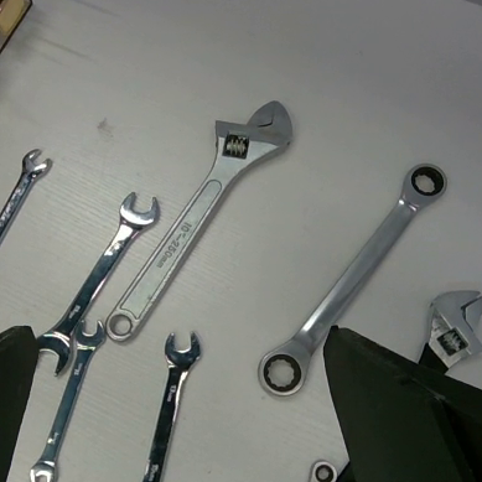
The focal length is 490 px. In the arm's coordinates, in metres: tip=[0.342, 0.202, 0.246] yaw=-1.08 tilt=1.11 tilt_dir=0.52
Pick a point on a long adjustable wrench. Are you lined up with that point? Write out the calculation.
Long adjustable wrench: at (200, 216)
Spot straight below the gripper: (202, 374)
Gap right in the image: about 0.000 m
Gap up in the image: about 0.129 m
Image right, in the arm's axes = (cos(yaw), sin(yaw)) = (cos(-1.08), sin(-1.08)) = (0.471, -0.882)
Image up, in the arm's axes = (-sin(yaw), cos(yaw)) = (0.882, 0.471)
Move = gap right * image right + gap up * image up = 0.000 * (0.471, -0.882) + 0.129 * (0.882, 0.471) = (0.114, 0.061) m
Target = tip + move = (0.342, 0.202) + (0.114, 0.061) = (0.456, 0.263) m
Distance to move = sqrt(0.114^2 + 0.061^2) = 0.129 m
Lined up (within 0.02 m)? 0.129 >= 0.02, so no
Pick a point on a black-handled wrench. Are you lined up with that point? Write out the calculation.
Black-handled wrench: at (454, 333)
Spot straight below the gripper: (202, 374)
Gap right in the image: about 0.191 m
Gap up in the image: about 0.028 m
Image right, in the arm's axes = (cos(yaw), sin(yaw)) = (cos(-1.08), sin(-1.08)) = (0.471, -0.882)
Image up, in the arm's axes = (-sin(yaw), cos(yaw)) = (0.882, 0.471)
Move = gap right * image right + gap up * image up = 0.191 * (0.471, -0.882) + 0.028 * (0.882, 0.471) = (0.115, -0.155) m
Target = tip + move = (0.342, 0.202) + (0.115, -0.155) = (0.457, 0.047) m
Distance to move = sqrt(0.115^2 + (-0.155)^2) = 0.193 m
Lined up (within 0.02 m)? 0.193 >= 0.02, so no
